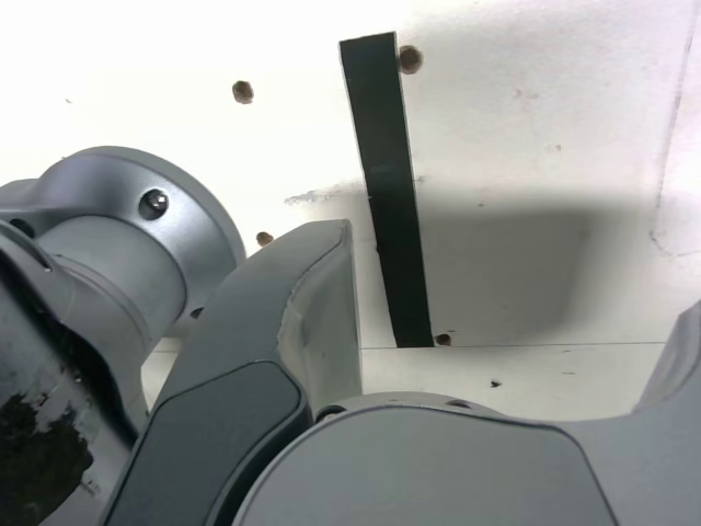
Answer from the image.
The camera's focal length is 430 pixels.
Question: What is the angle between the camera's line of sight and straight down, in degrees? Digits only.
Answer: 36

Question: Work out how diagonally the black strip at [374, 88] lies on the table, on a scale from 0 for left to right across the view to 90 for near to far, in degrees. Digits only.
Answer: 79

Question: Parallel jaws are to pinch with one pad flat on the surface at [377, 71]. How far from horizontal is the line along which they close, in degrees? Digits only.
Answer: 90

